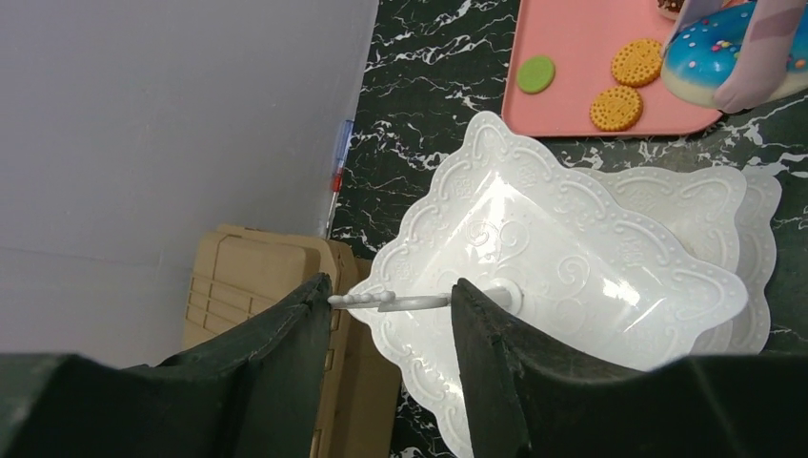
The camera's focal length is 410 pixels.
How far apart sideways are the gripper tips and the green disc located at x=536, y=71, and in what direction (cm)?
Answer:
right by 16.7 centimeters
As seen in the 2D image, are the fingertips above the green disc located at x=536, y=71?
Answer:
no
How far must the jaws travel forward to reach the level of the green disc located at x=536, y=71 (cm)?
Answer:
37.1 centimeters
